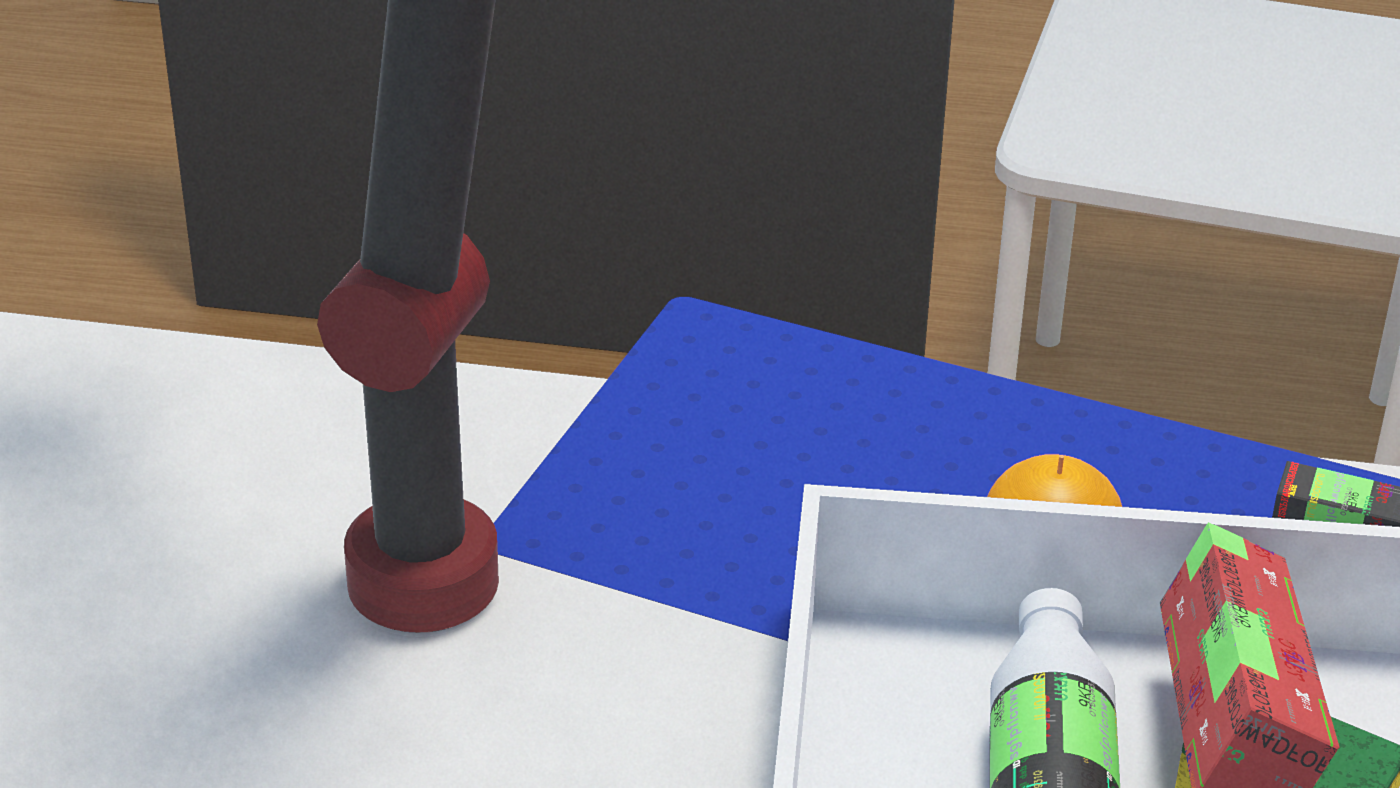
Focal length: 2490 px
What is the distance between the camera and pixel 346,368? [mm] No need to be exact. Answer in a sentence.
The camera's distance to pixel 346,368 comes out to 1135 millimeters.
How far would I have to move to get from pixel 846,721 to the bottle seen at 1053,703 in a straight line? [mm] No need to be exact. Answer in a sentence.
The distance separating pixel 846,721 and the bottle seen at 1053,703 is roughly 113 millimeters.
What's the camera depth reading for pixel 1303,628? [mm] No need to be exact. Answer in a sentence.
Pixel 1303,628 has a depth from the camera of 1094 millimeters.
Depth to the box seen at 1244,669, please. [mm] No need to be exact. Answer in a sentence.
The box seen at 1244,669 lies at roughly 1026 millimeters from the camera.
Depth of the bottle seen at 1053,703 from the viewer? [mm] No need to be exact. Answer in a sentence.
The range from the camera to the bottle seen at 1053,703 is 1096 millimeters.
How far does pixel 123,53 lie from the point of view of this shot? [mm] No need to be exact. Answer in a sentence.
The distance from the camera to pixel 123,53 is 3402 millimeters.
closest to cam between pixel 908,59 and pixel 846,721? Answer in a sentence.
Pixel 908,59 and pixel 846,721 differ in depth, and the closer of them is pixel 846,721.
